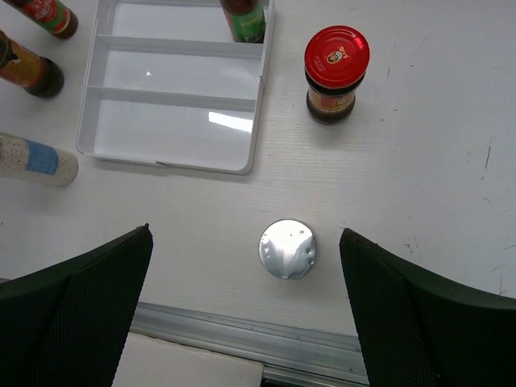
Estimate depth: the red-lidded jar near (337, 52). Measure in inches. 12.7
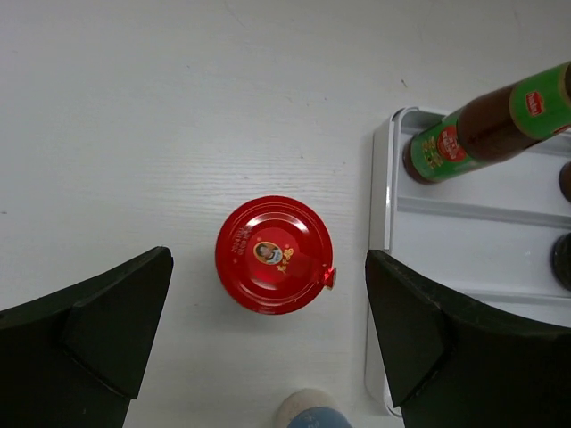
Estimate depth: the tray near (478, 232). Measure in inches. 13.9
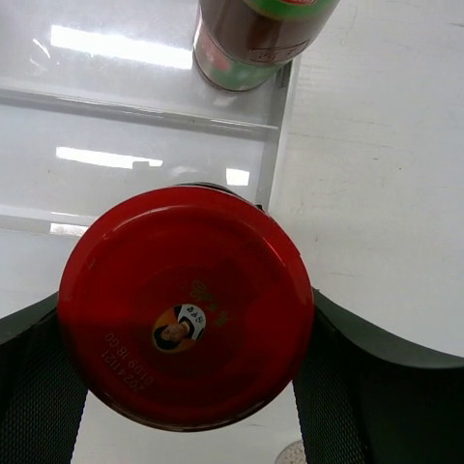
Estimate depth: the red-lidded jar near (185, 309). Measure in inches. 3.8
